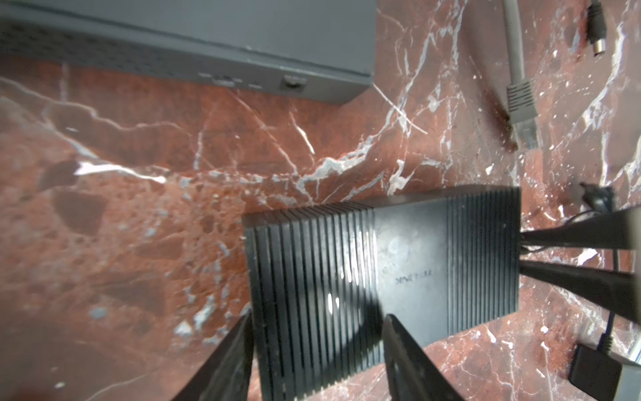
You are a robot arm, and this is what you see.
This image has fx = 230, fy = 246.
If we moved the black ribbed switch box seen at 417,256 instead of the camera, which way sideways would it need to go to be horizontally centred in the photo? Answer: Left
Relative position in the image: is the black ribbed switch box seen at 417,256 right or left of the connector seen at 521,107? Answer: Left
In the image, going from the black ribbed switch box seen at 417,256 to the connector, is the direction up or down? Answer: Up
